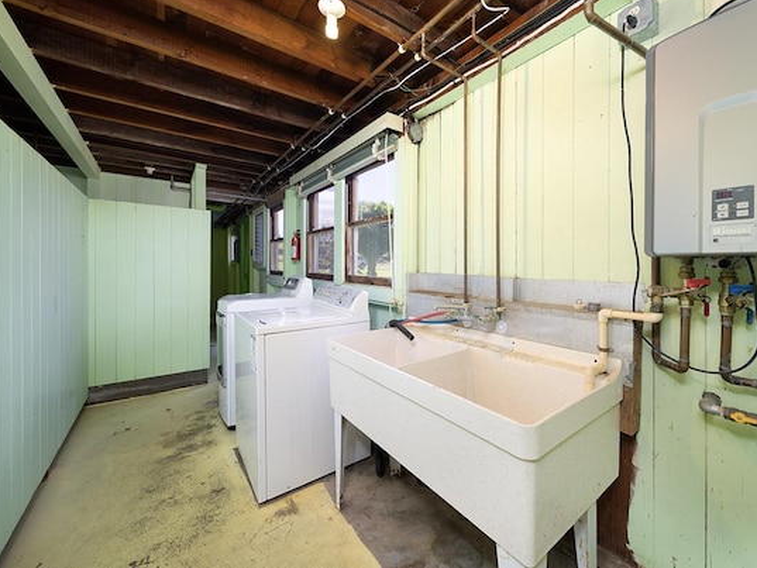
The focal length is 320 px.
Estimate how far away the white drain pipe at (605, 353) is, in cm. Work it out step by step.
Opposite edges: (587, 388), (663, 314)
Actual span ≈ 38.9 cm
Span in the image = √((663 − 587)² + (388 − 314)²) = 106 px
Depth = focal length × actual span ÷ span in the image = 320 × 38.9 ÷ 106 = 117.4 cm
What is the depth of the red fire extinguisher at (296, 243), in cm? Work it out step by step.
Opposite edges: (296, 230), (295, 260)
Actual span ≈ 36.2 cm
Span in the image = √((296 − 295)² + (260 − 230)²) = 30 px
Depth = focal length × actual span ÷ span in the image = 320 × 36.2 ÷ 30 = 386.1 cm
